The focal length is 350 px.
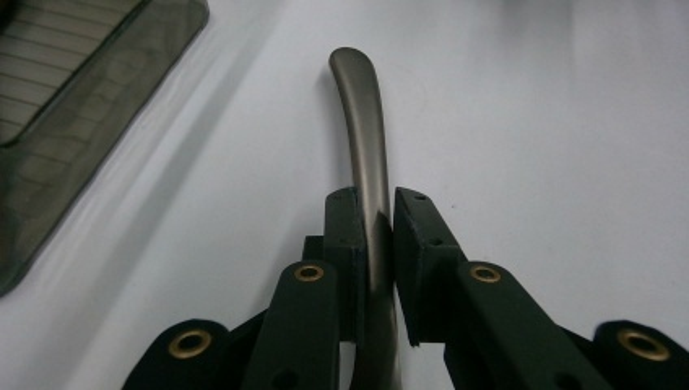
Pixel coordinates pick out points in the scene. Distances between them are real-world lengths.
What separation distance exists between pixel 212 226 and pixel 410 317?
8.0cm

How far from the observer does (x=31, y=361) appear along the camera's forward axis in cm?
10.3

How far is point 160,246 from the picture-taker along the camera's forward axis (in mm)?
121

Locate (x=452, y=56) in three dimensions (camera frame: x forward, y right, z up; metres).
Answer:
(0.175, 0.054, 0.069)

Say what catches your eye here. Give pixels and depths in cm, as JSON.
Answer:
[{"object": "metal utensil handle", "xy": [363, 114], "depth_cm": 12.6}]

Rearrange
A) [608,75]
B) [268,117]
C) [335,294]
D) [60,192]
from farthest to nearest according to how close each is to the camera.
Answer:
1. [608,75]
2. [268,117]
3. [60,192]
4. [335,294]

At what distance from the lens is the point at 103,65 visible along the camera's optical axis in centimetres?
11.9

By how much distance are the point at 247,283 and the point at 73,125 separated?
0.250ft

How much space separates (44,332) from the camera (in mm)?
106

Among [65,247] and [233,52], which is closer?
[65,247]

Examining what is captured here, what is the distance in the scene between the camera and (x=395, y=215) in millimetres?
96

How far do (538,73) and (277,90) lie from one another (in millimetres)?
128

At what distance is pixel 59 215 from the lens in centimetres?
11.8

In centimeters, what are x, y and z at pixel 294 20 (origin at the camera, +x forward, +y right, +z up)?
(18.0, -2.5, 9.0)

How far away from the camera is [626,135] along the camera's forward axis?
0.158m

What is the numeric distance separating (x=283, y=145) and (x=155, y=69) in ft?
0.204

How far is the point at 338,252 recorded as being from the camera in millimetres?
74

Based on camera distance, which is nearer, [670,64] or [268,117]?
[268,117]
